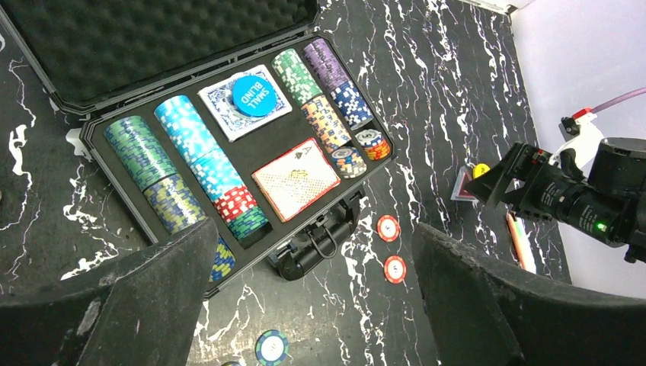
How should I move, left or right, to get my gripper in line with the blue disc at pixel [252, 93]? Left
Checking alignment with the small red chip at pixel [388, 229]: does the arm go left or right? Right
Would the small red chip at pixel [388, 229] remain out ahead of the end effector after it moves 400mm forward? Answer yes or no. No
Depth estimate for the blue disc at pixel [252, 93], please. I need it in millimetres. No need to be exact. ~368mm
